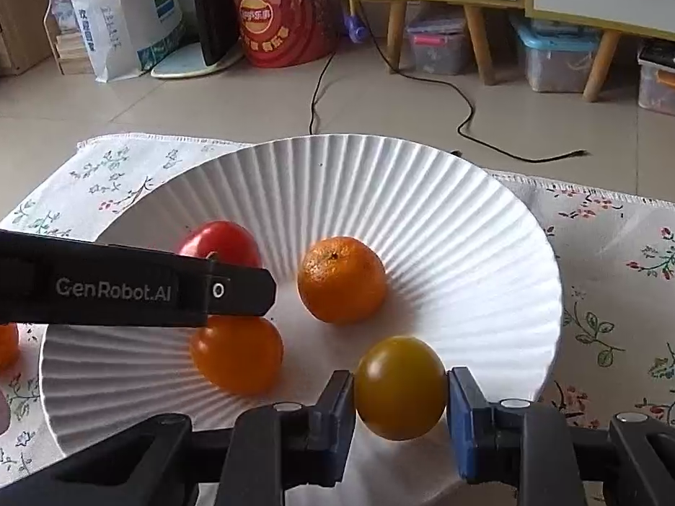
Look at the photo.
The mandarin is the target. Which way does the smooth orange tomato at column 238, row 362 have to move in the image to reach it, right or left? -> Right
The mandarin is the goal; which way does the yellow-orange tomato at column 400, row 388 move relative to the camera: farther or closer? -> Farther
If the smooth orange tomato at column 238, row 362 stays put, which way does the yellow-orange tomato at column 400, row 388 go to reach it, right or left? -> Left
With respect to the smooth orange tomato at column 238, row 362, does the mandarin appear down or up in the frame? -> Up
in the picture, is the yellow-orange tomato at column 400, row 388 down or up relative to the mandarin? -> Down
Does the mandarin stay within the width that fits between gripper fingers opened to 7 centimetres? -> Yes
